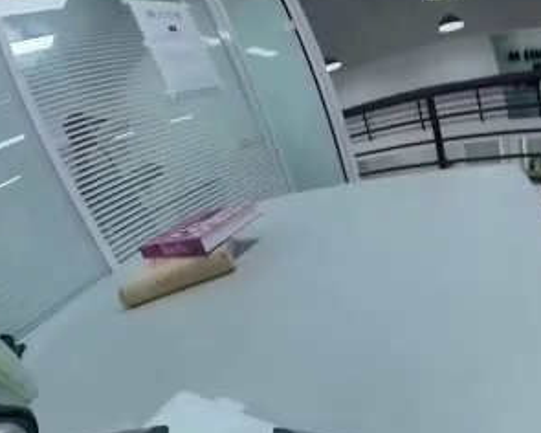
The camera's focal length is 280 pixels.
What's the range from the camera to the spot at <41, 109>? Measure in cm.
69 centimetres
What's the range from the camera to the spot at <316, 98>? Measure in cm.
222 centimetres
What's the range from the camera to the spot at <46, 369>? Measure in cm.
32 centimetres
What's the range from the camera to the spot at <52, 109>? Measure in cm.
72 centimetres
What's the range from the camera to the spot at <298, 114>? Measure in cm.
196 centimetres
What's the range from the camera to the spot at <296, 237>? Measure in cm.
50 centimetres
